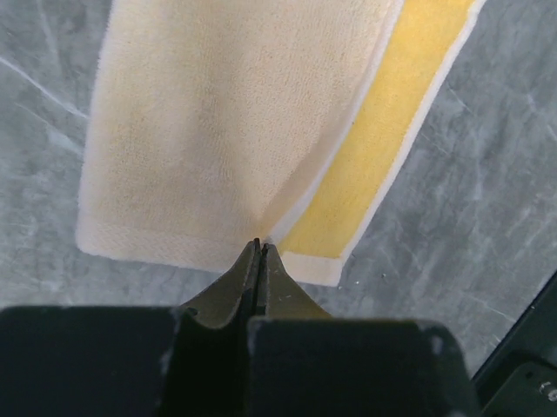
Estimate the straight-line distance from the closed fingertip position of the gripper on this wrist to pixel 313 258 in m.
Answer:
0.04

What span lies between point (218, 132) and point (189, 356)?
11.8cm

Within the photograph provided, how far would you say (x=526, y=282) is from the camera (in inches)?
8.67

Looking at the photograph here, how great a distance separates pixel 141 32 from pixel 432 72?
5.03 inches

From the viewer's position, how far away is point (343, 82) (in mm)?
149

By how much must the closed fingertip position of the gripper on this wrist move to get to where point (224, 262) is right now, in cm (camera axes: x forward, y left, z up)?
(1.9, 2.0, -0.8)

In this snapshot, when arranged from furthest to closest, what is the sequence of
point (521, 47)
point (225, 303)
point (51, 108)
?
1. point (521, 47)
2. point (51, 108)
3. point (225, 303)

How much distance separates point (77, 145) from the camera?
0.14 meters

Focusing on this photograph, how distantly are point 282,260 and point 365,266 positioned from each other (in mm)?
49

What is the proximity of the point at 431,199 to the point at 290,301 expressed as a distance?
0.426ft

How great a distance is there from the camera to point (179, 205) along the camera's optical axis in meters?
0.15

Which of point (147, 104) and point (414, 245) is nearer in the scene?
point (147, 104)

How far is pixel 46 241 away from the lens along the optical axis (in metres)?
0.15

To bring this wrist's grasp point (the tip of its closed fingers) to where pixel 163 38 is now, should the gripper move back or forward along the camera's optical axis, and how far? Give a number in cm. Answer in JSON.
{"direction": "back", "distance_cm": 2.0}

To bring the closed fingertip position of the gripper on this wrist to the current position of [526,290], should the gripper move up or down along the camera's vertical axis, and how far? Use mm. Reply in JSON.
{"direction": "down", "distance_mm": 35}

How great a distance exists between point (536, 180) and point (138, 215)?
21.5 cm

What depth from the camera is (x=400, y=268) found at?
19.5 cm

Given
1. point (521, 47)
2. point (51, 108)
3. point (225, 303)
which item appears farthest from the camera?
point (521, 47)

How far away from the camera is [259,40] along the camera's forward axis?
136mm

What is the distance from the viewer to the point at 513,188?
0.627 ft

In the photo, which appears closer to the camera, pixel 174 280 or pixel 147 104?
pixel 147 104

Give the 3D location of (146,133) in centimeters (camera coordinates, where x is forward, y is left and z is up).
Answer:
(14.0, 5.4, 3.2)

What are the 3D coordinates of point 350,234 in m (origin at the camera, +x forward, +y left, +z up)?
(0.179, -0.038, -0.013)

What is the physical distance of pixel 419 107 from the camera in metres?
0.16

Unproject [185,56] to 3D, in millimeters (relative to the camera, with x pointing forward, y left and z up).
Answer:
(133, 36, 61)
